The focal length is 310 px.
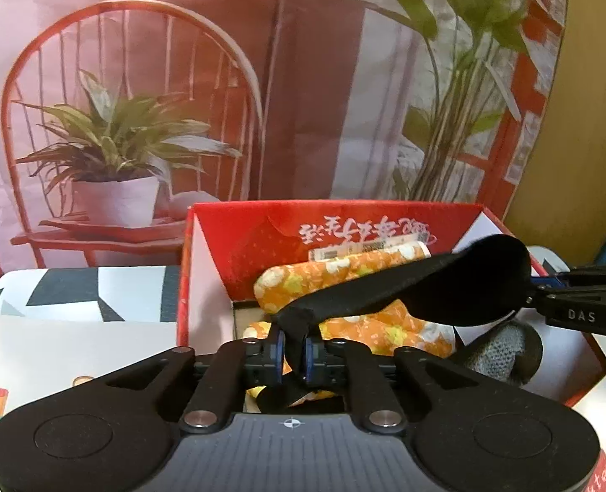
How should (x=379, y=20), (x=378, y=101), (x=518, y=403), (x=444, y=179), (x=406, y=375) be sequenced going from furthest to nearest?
1. (x=444, y=179)
2. (x=378, y=101)
3. (x=379, y=20)
4. (x=406, y=375)
5. (x=518, y=403)

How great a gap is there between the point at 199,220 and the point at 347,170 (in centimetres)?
26.5

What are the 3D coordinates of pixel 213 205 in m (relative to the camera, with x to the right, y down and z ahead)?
(-0.068, -0.030, 0.225)

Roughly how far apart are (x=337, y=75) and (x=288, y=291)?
0.268 metres

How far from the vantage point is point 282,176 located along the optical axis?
420 mm

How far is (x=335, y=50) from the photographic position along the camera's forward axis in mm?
316

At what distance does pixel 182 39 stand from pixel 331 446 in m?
0.381

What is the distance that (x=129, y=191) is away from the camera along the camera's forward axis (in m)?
0.382

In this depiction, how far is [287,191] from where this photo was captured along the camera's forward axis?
1.435ft

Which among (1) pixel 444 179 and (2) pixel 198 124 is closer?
(2) pixel 198 124

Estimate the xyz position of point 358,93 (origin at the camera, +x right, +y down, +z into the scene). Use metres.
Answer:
(0.072, -0.196, 0.359)

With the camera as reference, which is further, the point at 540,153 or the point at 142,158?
the point at 540,153

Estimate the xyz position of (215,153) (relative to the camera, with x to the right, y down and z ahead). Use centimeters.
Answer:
(-11.4, -12.1, 37.9)

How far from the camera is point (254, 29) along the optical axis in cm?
28.5

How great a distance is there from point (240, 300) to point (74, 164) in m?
0.309

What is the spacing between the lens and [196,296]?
176 millimetres

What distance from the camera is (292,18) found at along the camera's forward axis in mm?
283

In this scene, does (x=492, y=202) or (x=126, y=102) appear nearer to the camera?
(x=126, y=102)

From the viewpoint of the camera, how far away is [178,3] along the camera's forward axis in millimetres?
242

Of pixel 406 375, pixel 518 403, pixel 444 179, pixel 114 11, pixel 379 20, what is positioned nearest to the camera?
pixel 518 403

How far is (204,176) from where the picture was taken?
39.7 cm

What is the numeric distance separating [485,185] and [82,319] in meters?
0.631

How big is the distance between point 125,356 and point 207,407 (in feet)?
0.780
